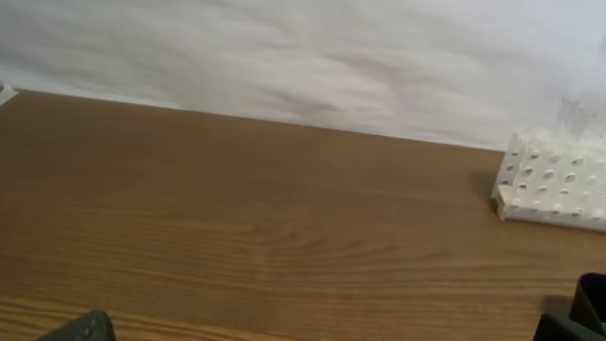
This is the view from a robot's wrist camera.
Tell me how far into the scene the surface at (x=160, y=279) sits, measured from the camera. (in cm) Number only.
34.6
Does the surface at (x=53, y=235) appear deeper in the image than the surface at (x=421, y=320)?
yes
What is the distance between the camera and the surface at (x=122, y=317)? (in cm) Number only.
31.0
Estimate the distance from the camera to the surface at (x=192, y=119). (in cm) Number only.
62.2
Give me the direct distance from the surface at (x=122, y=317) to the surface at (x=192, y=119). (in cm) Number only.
36.1
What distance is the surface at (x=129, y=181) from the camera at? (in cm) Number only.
46.8
